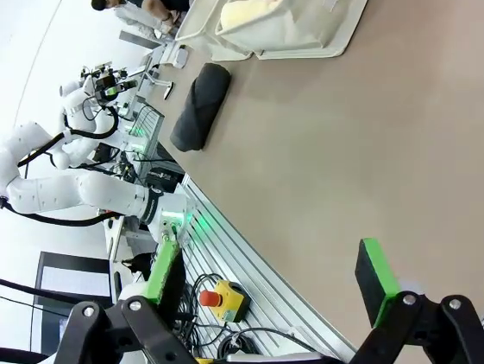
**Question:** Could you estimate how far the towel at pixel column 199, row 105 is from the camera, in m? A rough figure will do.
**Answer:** 0.71 m.

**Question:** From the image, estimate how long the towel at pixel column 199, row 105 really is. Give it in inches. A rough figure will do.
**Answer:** 9 in.

